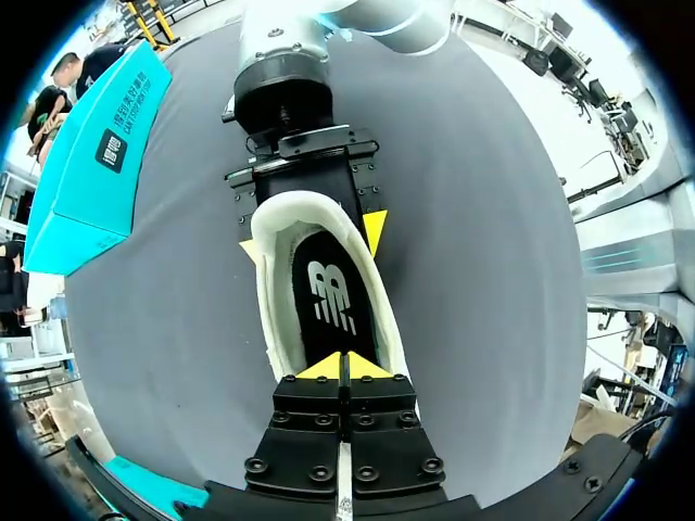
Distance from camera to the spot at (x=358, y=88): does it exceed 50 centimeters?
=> no
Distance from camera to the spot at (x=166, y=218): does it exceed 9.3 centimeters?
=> yes
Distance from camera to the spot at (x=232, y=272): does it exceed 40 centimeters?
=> no
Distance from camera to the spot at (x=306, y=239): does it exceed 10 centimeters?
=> yes
